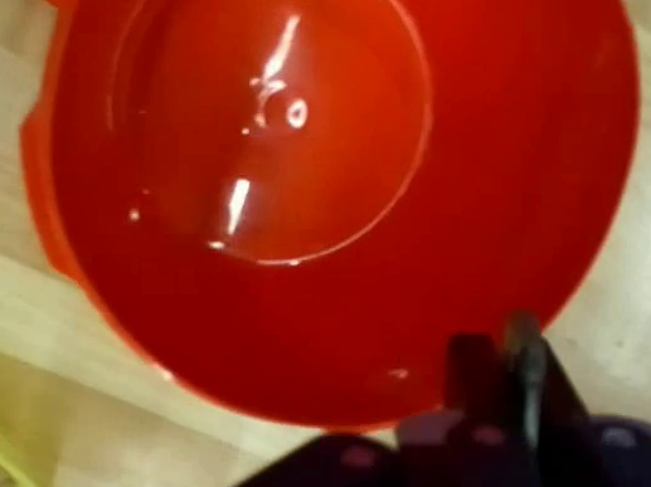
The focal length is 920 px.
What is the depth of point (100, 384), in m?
0.282
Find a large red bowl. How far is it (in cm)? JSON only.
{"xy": [331, 132], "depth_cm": 28.0}
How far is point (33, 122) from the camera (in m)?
0.188
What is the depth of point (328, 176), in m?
0.283
